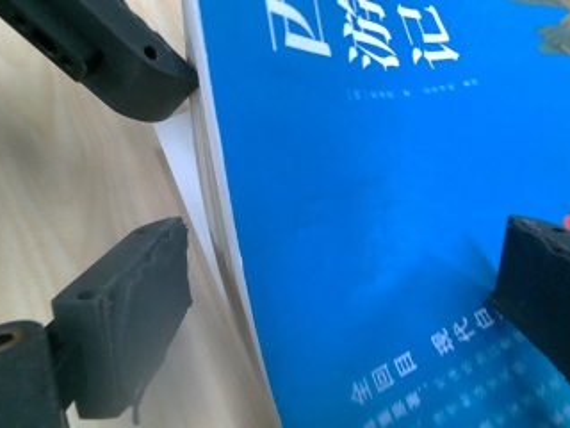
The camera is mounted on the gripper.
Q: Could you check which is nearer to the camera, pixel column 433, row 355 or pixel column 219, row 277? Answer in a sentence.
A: In the comparison between pixel column 433, row 355 and pixel column 219, row 277, the closer to the camera is pixel column 433, row 355.
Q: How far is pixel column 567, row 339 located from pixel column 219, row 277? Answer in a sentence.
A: The direct distance between pixel column 567, row 339 and pixel column 219, row 277 works out to 105 millimeters.
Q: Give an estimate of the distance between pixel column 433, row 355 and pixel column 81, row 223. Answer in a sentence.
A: Measured point to point, pixel column 433, row 355 and pixel column 81, row 223 are 137 millimeters apart.
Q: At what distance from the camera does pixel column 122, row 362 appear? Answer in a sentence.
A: Measured from the camera, pixel column 122, row 362 is 65 millimeters away.
